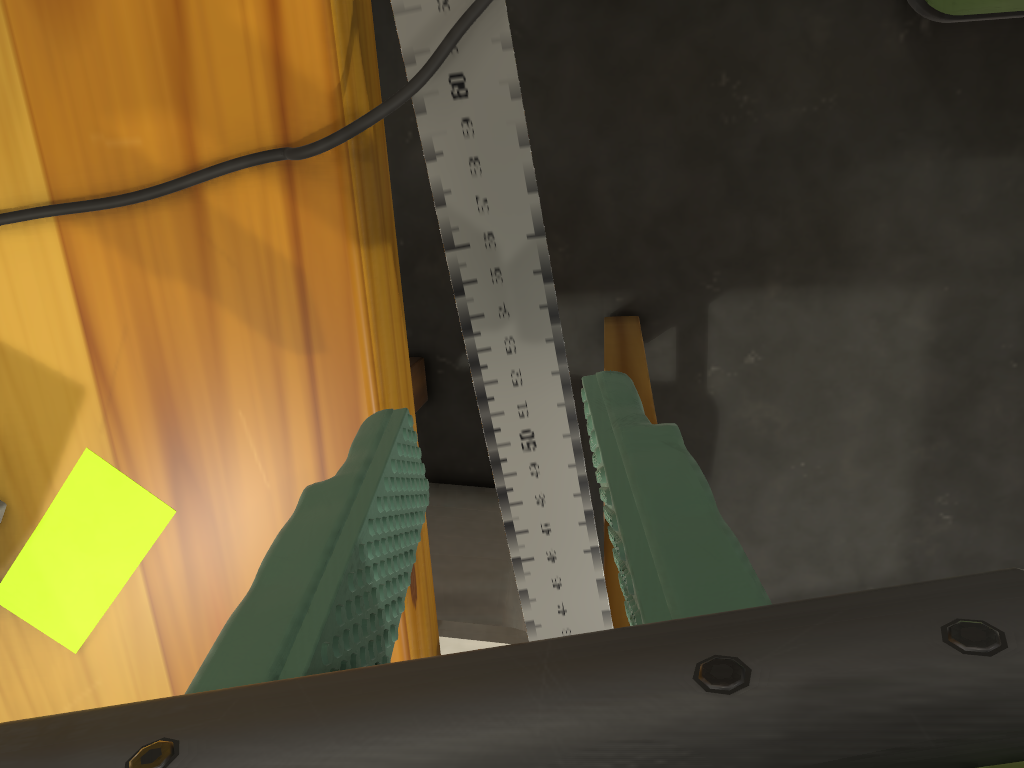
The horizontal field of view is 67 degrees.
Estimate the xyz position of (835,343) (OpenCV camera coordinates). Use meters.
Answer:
(0.410, -0.051, 0.979)

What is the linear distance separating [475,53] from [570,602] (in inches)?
6.50

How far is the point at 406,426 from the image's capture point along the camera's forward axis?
0.177 m

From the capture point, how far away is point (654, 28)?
0.885 meters

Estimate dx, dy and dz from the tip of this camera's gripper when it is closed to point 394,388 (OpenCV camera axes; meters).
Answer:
(-0.035, -0.011, 0.058)

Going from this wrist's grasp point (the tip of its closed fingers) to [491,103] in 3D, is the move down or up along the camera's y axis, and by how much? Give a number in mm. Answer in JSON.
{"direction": "up", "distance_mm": 85}

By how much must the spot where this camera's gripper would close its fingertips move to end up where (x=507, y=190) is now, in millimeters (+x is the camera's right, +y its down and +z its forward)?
(1, -65, 21)

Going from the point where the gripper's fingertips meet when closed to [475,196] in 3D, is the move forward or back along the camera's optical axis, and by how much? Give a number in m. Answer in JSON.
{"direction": "forward", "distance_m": 0.022}

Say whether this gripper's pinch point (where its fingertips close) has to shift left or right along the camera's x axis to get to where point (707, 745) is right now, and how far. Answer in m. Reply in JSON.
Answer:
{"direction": "right", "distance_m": 0.017}

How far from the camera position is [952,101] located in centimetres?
87.5

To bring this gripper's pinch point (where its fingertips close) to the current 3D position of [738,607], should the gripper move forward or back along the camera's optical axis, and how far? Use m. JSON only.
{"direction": "back", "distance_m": 0.096}

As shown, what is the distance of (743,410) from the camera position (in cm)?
102.2

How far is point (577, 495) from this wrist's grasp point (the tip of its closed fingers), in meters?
0.059

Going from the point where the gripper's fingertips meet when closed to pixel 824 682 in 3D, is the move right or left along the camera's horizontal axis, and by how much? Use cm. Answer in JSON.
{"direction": "right", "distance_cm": 2.7}

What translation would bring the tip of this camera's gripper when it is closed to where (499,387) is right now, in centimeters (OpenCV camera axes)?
(-0.2, -1.2, 3.9)

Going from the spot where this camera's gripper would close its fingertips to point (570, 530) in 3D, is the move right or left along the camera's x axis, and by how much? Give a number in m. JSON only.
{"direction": "right", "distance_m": 0.020}

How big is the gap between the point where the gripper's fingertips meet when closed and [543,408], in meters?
0.043

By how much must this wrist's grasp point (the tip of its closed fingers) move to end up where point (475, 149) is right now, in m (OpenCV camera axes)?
(-0.008, -0.074, 0.018)
